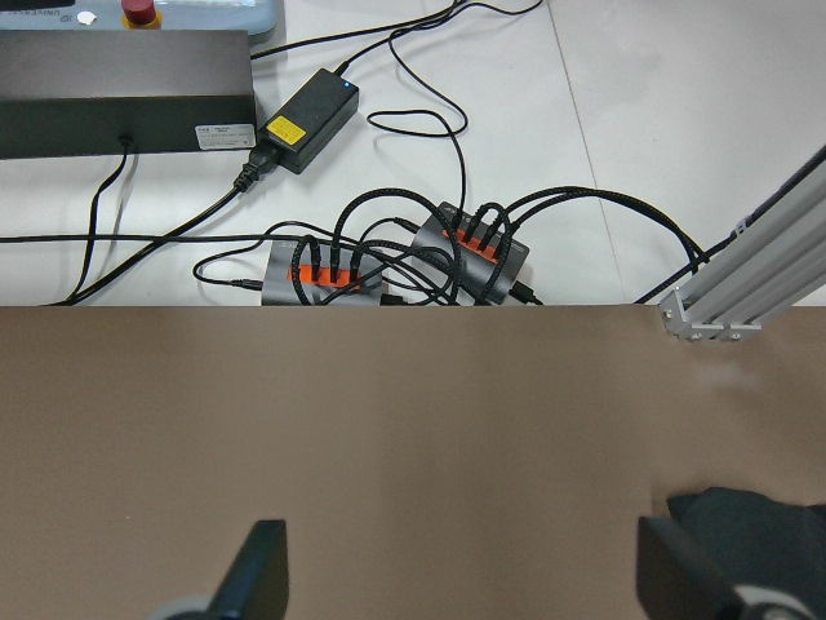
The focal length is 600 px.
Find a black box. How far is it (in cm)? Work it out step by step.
Location: (168, 89)
Opposite edges: (127, 31), (127, 134)
Size in the image = 134 − 31 = 103 px
True size ≈ 8.2 cm
Depth = focal length × true size / size in the image = 600 × 8.2 / 103 = 47.8 cm
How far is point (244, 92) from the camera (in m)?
0.476
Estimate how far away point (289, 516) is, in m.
0.339
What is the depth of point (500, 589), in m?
0.336
